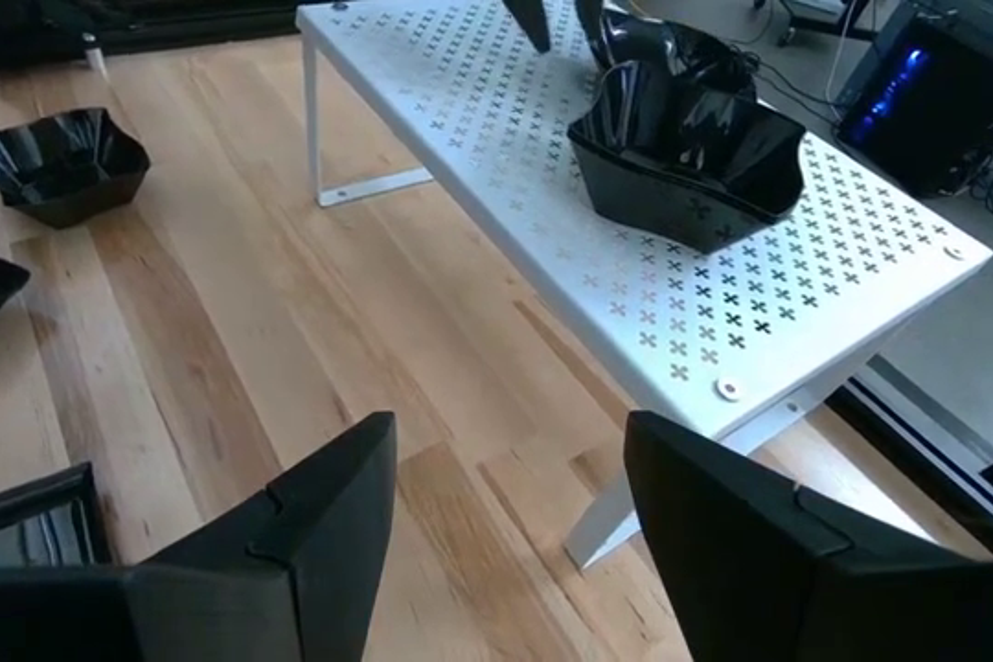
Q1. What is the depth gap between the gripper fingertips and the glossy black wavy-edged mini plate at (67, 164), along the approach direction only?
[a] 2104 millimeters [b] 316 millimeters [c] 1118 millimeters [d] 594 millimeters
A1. [b]

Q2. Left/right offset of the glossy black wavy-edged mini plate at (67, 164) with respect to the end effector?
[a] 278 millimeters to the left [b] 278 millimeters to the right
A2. [a]

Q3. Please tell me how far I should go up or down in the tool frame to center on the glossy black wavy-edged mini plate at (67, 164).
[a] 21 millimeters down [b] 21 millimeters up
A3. [b]

